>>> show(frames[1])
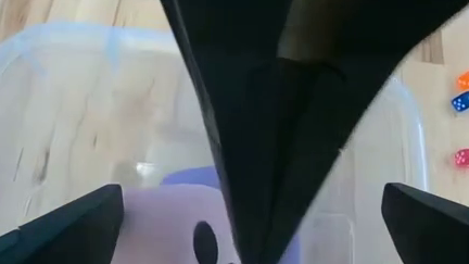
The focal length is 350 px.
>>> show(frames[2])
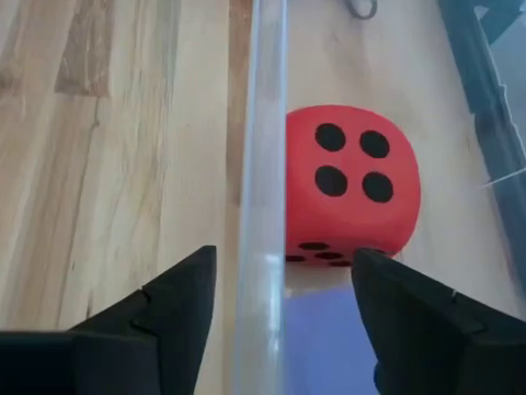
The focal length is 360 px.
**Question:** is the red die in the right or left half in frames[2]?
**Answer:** right

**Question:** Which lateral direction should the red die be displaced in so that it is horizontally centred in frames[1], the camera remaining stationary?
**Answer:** left

